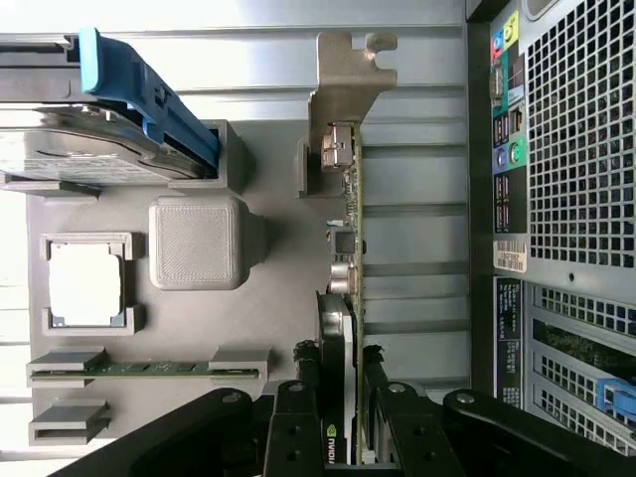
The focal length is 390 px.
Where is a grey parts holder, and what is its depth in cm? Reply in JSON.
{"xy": [206, 238], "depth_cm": 11.6}
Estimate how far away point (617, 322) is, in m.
0.154
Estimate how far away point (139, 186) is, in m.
0.252
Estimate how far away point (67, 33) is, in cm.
25.8
